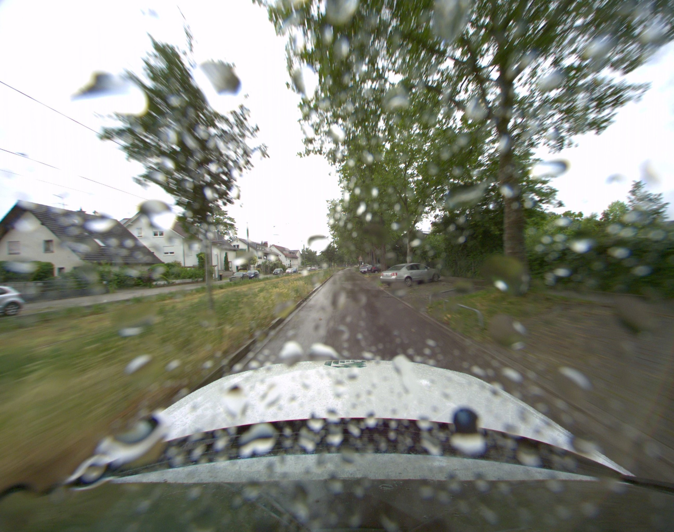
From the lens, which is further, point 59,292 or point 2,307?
point 59,292

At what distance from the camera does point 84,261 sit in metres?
22.2

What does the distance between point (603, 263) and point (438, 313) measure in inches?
269

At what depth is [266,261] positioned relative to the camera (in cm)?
7163

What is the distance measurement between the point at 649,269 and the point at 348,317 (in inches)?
353

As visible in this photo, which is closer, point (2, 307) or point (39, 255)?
point (2, 307)

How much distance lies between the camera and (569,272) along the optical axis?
33.6ft

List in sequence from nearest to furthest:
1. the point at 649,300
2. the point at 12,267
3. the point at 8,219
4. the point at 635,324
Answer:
the point at 635,324
the point at 649,300
the point at 12,267
the point at 8,219

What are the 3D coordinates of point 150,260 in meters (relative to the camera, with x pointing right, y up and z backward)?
(-24.57, 0.50, -32.38)

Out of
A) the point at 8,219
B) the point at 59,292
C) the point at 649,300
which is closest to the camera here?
the point at 649,300

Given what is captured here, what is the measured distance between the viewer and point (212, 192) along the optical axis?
5494 millimetres

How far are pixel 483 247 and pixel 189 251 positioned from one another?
4165 centimetres

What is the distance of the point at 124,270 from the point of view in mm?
26137

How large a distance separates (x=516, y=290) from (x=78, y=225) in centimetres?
3892

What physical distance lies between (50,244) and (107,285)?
34.6ft

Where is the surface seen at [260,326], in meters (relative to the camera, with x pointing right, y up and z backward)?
(-1.87, -1.41, -5.83)

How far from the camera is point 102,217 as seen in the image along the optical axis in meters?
32.3

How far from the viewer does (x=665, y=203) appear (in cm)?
1794

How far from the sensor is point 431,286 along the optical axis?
583 inches

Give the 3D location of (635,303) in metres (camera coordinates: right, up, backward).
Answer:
(7.36, -0.97, -6.33)

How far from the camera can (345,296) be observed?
12895 millimetres

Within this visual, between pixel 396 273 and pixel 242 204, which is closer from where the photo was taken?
pixel 242 204

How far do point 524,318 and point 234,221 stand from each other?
7.23 meters
